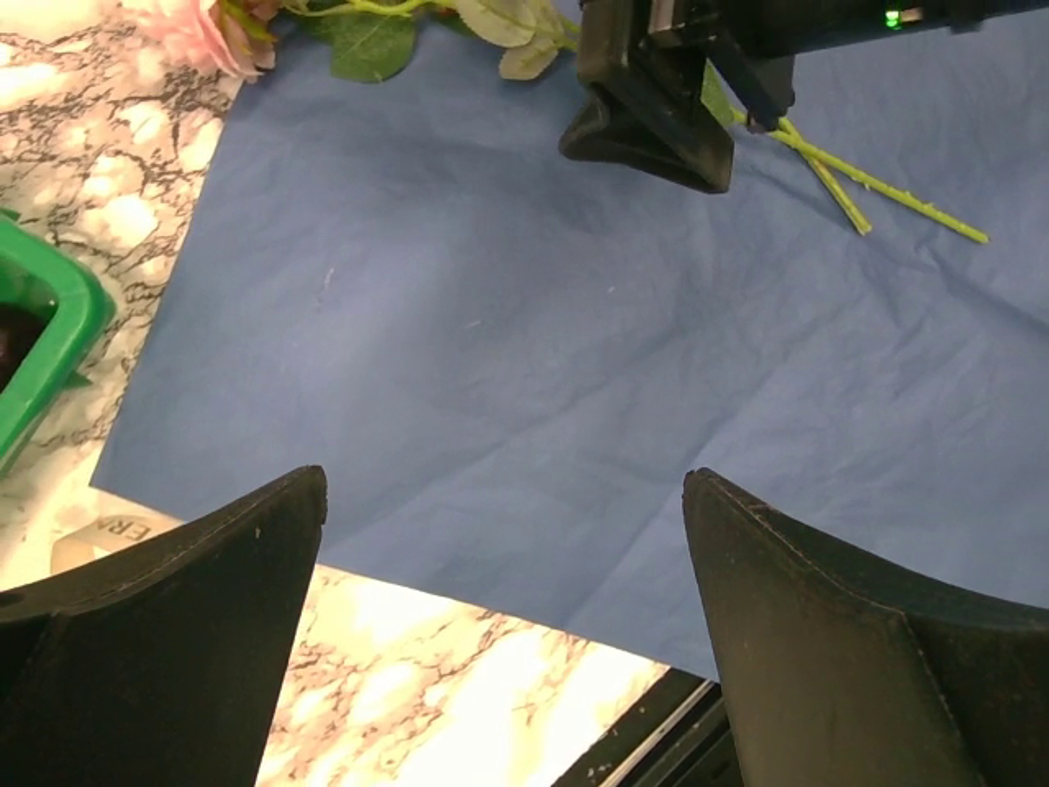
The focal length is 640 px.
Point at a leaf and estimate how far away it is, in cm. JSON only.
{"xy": [372, 45], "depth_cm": 28.7}
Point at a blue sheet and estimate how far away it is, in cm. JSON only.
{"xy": [508, 335], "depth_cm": 32.4}
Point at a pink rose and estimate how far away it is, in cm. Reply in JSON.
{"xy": [205, 33], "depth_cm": 23.8}
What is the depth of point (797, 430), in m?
0.36
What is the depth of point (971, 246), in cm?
36.8
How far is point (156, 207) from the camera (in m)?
0.29
